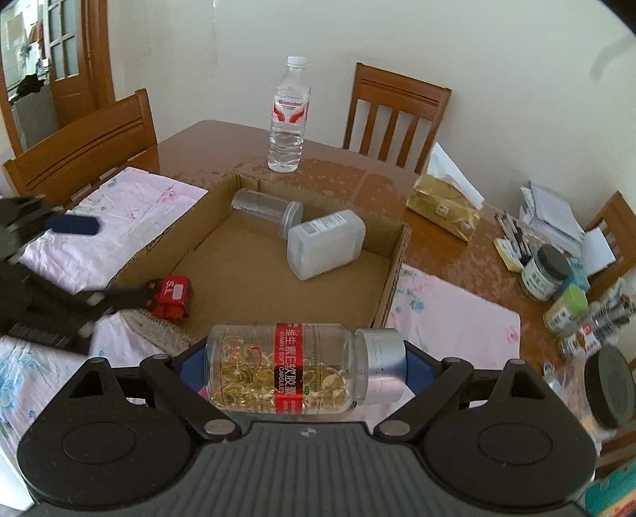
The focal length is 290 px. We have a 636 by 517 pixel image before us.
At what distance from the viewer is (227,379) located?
10.6 cm

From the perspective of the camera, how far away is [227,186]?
383 mm

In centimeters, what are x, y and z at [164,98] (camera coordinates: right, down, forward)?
(-85.0, -103.4, 138.2)

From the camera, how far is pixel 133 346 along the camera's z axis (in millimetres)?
281

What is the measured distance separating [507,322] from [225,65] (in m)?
1.508

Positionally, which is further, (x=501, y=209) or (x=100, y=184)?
(x=501, y=209)

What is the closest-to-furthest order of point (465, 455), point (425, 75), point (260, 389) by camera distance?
point (465, 455)
point (260, 389)
point (425, 75)

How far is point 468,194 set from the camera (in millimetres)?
404

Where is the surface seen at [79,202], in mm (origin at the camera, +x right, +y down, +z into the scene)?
(-434, -133, 427)

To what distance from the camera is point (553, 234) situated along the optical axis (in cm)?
77.3

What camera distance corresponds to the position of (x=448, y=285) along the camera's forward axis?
38.9cm

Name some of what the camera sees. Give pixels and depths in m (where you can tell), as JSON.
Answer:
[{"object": "gold tissue pack", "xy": [445, 207], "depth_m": 0.451}, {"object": "white plastic bottle", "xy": [324, 243], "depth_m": 0.320}, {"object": "red toy train", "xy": [173, 296], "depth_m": 0.283}, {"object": "capsule bottle", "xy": [296, 368], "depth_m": 0.109}, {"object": "clear jar", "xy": [266, 207]}, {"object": "open cardboard box", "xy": [392, 278], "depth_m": 0.305}]

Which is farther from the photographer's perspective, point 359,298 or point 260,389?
point 359,298

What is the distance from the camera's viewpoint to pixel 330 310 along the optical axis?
1.085 feet

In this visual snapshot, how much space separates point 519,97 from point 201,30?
146.4 centimetres

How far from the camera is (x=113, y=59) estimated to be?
1.234 meters

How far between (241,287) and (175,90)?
5.220ft

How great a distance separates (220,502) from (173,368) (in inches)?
2.65
